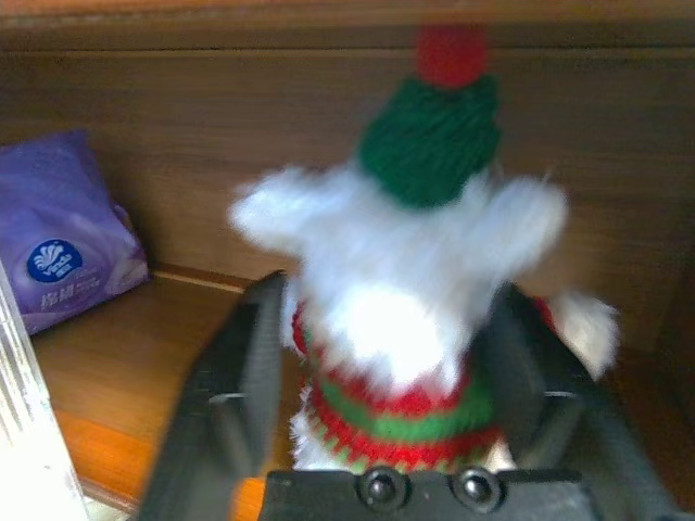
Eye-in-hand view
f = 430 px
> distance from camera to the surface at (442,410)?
about 4.1 inches
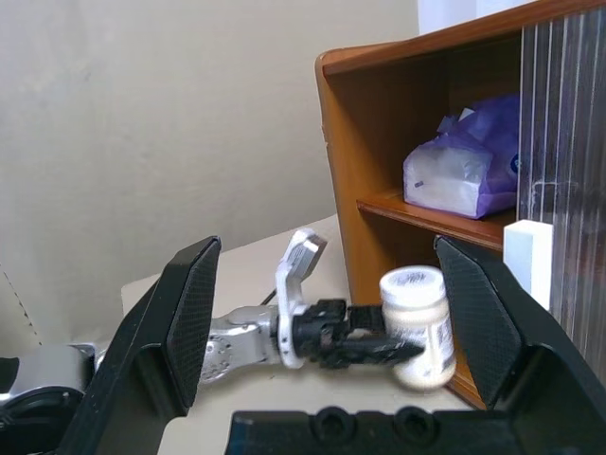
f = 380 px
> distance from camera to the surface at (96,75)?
about 28.7 inches
